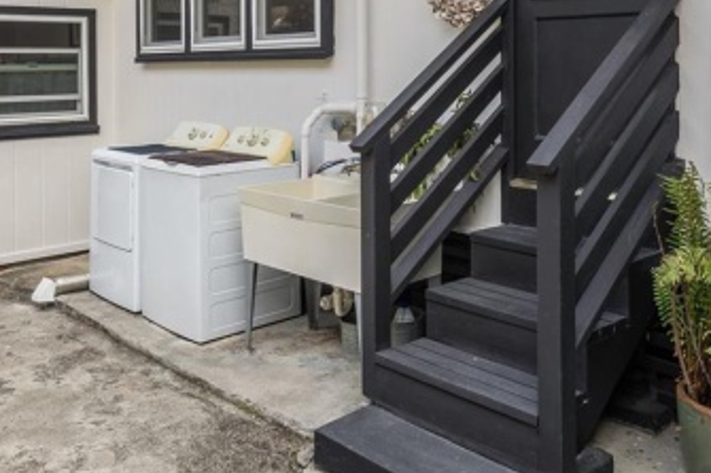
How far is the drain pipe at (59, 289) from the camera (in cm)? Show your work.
Edges: (31, 292), (88, 288)
Actual size ≈ 36.8 cm
Apparent size = √((88 - 31)² + (292 - 288)²) = 57 px
Focal length ≈ 780 px
Depth = focal length · actual size / apparent size = 780 · 36.8 / 57 = 503.6 cm
